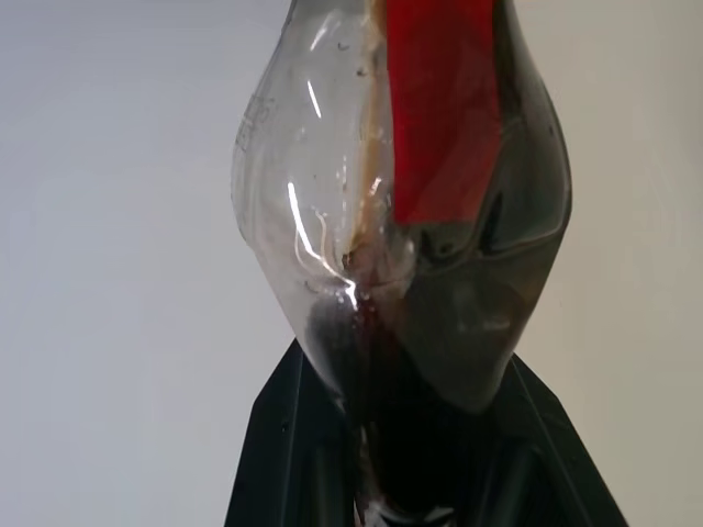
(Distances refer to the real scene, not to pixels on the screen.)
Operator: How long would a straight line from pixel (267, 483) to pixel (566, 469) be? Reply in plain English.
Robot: Just about 1.6 inches.
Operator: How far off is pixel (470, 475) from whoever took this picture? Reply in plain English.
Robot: 2.6 inches, roughly.
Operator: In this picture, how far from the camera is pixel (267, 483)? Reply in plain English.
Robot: That's 2.2 inches.
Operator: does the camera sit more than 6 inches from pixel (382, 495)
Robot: No
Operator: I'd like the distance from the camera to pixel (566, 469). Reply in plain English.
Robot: About 2.4 inches.
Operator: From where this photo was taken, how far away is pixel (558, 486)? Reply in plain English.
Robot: Its depth is about 2.3 inches.
